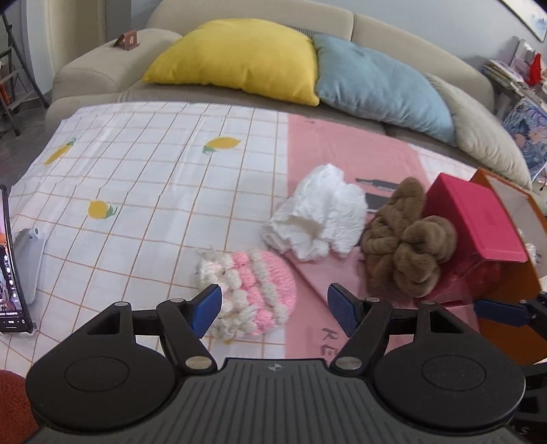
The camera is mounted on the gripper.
Should someone behind the camera, looking the same way, grab the brown plush toy with their right or left hand to avoid reaching across their body? right
Right or left: which direction should I push the brown plush toy to widen its gap from the photo's centre line? right
